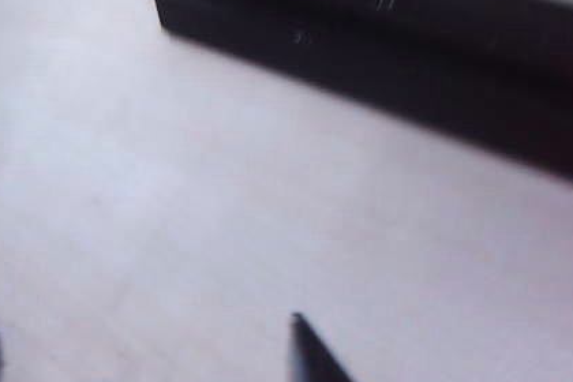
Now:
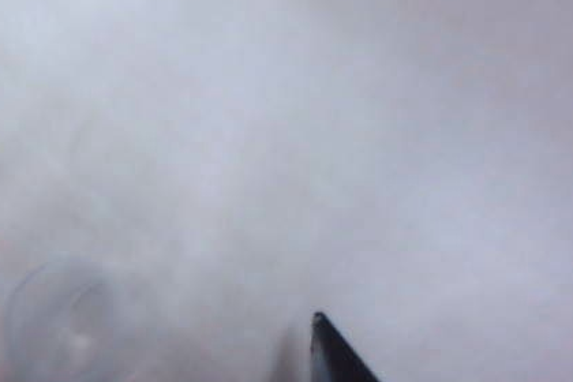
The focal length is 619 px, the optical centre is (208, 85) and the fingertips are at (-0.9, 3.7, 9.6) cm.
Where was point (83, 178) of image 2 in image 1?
[123, 325]
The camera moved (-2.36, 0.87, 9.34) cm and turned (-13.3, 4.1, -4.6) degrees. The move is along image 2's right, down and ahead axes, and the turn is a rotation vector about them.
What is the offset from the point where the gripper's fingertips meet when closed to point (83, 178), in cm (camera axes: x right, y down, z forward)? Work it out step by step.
In image 1: (123, 325)
Lens distortion: small
With the camera's turn undone = (123, 325) rotated by (13.3, -4.1, 4.6) degrees = (71, 164)
Shift in y = 164 − 178 = -14 px
Pixels from centre = 164 − 85 = 79 px
Depth = (focal length × move down − pixels from centre × move ahead) ÷ shift = (619 × 0.87 − 79 × 9.34) ÷ (-14) = (538.53 − 737.86) ÷ (-14) = -199.33 ÷ (-14) = 14.2 cm
Right of the camera = (x − centre x) × depth ÷ focal length = (83 − 208) × 14.2 ÷ 619 = -2.9 cm
Down from the camera = (y − centre y) × depth ÷ focal length = (178 − 85) × 14.2 ÷ 619 = 2.1 cm
From the fingertips = (right, down, depth) − fingertips = (-2.9, 2.1, 14.2) − (-0.9, 3.7, 9.6) = (-2.0, -1.6, 4.6) cm
Would closing now pinch that exact spot? no
